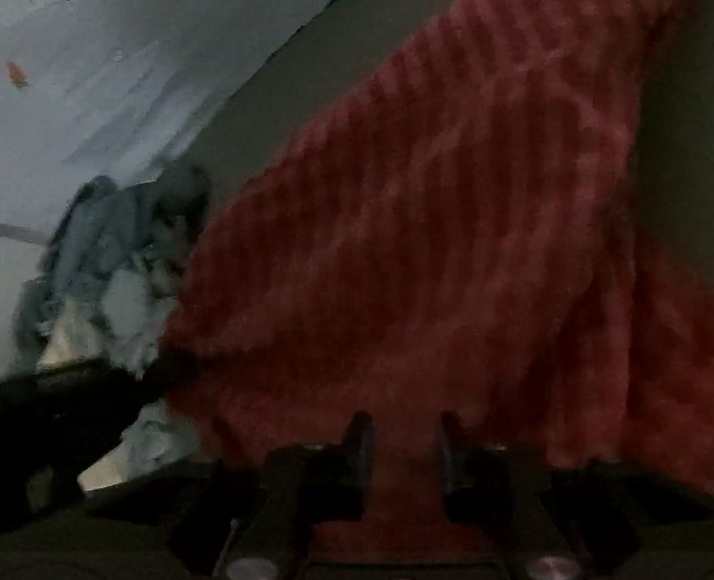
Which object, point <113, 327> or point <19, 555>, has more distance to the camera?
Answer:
point <113, 327>
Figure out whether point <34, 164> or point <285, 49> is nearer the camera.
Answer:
point <285, 49>
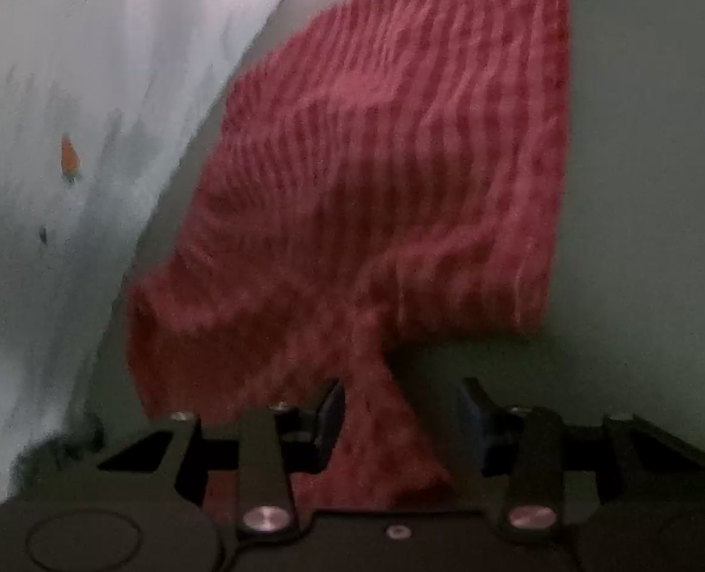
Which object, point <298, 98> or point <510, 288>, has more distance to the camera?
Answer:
point <298, 98>
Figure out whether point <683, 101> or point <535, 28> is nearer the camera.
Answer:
point <683, 101>
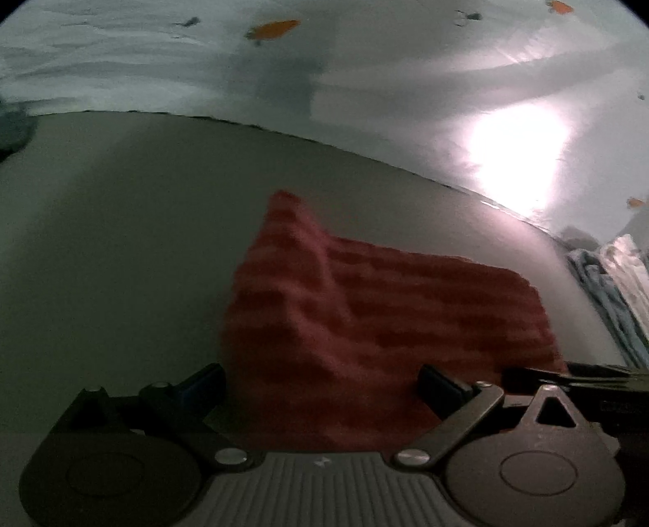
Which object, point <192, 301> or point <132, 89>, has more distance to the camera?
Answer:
point <132, 89>
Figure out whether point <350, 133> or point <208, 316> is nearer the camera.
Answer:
point <208, 316>
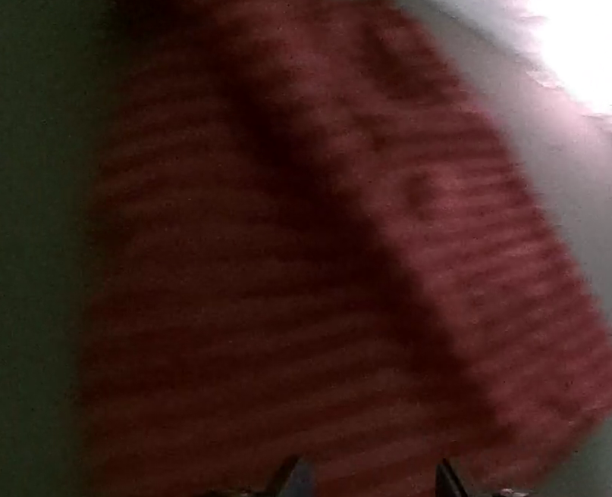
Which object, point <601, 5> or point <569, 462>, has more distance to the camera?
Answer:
point <601, 5>
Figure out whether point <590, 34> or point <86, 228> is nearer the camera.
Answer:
point <86, 228>
